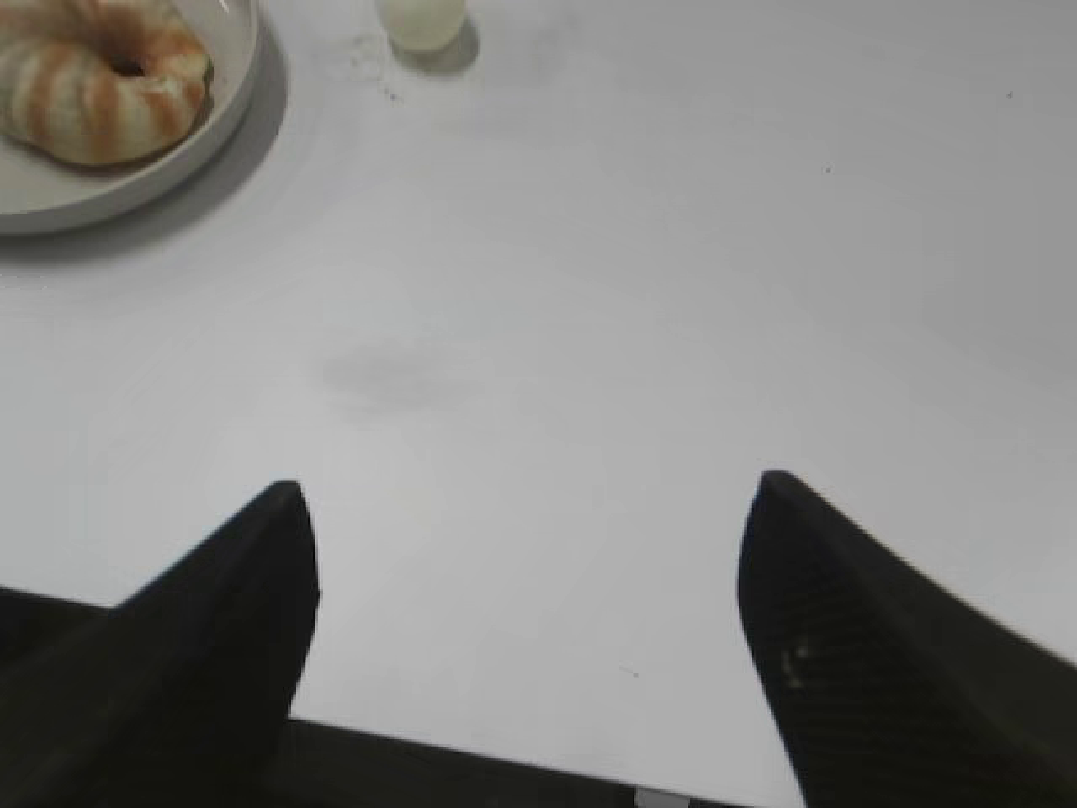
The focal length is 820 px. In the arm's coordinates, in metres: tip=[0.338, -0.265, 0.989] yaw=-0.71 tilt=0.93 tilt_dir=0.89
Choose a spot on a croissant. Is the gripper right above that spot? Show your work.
Croissant: pixel (98, 88)
Going straight down, the gripper lands at: (550, 715)
Offset right in the picture ≈ -0.193 m
Offset up in the picture ≈ 0.256 m
Picture right, in the arm's axes = (cos(yaw), sin(yaw)) = (cos(-0.71), sin(-0.71)) = (0.758, -0.652)
Picture up, in the arm's axes = (-sin(yaw), cos(yaw)) = (0.652, 0.758)
Move = offset right × picture right + offset up × picture up = -0.193 × (0.758, -0.652) + 0.256 × (0.652, 0.758) = (0.021, 0.320) m
Goal = tip + move = (0.338, -0.265) + (0.021, 0.320) = (0.359, 0.055) m
Distance to move = √(0.021² + 0.320²) = 0.321 m
Lined up (within 0.02 m)? 0.321 ≥ 0.02, so no
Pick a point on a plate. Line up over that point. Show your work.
Plate: pixel (236, 95)
Going straight down, the gripper lands at: (550, 715)
Offset right in the picture ≈ -0.141 m
Offset up in the picture ≈ 0.269 m
Picture right, in the arm's axes = (cos(yaw), sin(yaw)) = (cos(-0.71), sin(-0.71)) = (0.758, -0.652)
Picture up, in the arm's axes = (-sin(yaw), cos(yaw)) = (0.652, 0.758)
Move = offset right × picture right + offset up × picture up = -0.141 × (0.758, -0.652) + 0.269 × (0.652, 0.758) = (0.069, 0.296) m
Goal = tip + move = (0.338, -0.265) + (0.069, 0.296) = (0.407, 0.031) m
Distance to move = √(0.069² + 0.296²) = 0.304 m
Already lined up (within 0.02 m)? 0.304 ≥ 0.02, so no
